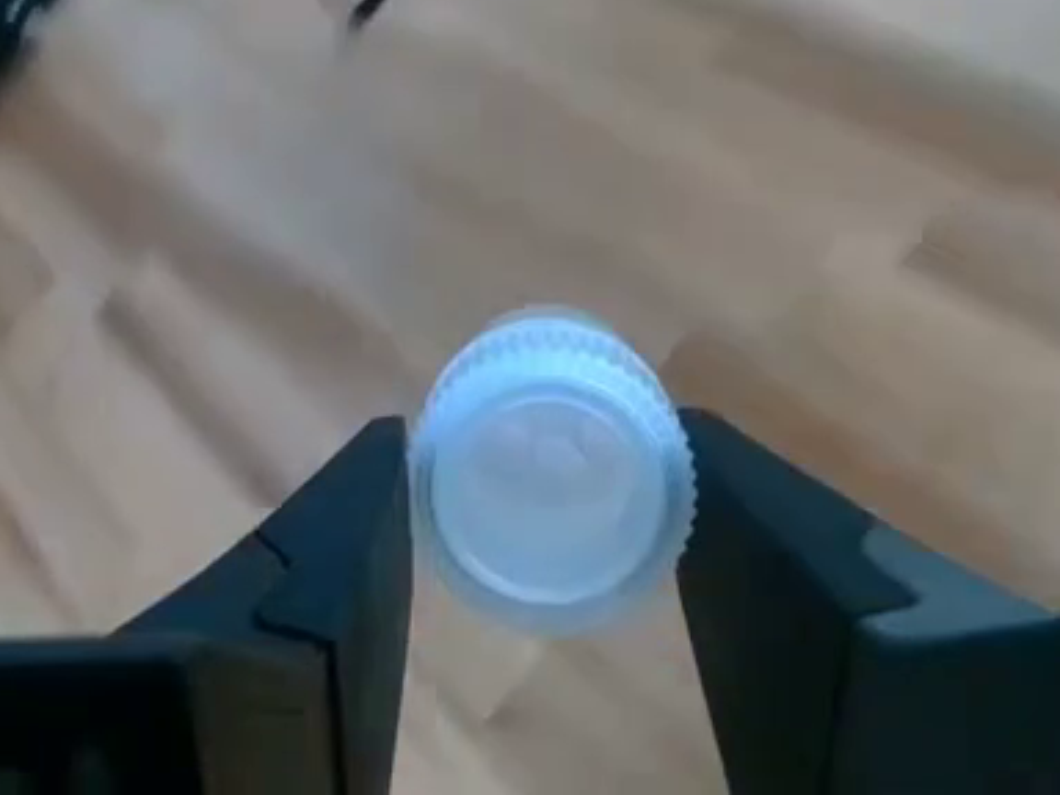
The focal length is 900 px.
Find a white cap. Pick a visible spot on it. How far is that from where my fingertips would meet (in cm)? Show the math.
Where the fingertips would meet: pixel (541, 451), depth ≈ 10.9 cm
White cap: pixel (550, 445), depth ≈ 9.3 cm
Forward = object depth - fingertip depth = 9.3 - 10.9 = -1.6 cm
Right of the fingertips ≈ -0.1 cm
Down from the fingertips ≈ -0.3 cm
Distance = sqrt(forward^2 + right^2 + down^2) = sqrt((-1.6)^2 + (-0.1)^2 + (-0.3)^2) = 1.6 cm
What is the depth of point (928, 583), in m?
0.064
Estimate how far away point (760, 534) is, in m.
0.074
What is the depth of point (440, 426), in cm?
9.6
